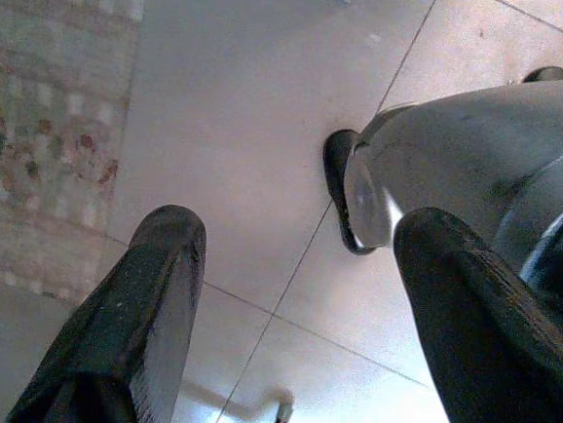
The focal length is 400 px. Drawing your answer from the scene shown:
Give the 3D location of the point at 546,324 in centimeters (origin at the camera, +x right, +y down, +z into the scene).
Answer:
(4.1, 1.7, 6.1)

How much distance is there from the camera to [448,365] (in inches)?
3.05

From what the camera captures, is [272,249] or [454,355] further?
[272,249]

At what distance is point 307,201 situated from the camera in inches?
24.47

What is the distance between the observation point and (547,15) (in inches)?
21.36

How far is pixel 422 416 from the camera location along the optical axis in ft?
2.283

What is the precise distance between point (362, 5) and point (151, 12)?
30.7cm

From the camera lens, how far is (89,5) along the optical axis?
0.582m

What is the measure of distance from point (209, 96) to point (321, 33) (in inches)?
7.38

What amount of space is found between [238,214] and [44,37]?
40.4 centimetres

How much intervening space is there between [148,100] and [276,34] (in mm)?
219

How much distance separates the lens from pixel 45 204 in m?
0.661

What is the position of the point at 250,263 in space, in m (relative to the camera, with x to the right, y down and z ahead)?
(-0.050, 0.087, 0.653)

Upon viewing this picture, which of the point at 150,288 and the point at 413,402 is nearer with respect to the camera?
the point at 150,288

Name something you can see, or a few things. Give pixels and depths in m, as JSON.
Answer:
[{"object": "patterned rug", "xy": [38, 124], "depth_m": 0.630}]

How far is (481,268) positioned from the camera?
0.071 meters

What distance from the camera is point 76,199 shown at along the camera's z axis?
655mm

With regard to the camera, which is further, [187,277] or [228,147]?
[228,147]
